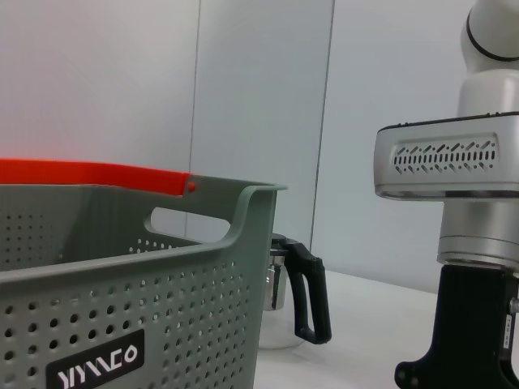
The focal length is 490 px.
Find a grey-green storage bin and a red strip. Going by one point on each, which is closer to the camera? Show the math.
Grey-green storage bin: at (114, 304), depth ≈ 25.7 cm
Red strip: at (35, 172), depth ≈ 47.6 cm
Comparison: 25.7 < 47.6
Closer to the camera: grey-green storage bin
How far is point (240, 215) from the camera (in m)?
0.327
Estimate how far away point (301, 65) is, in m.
0.872
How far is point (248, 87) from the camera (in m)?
0.753
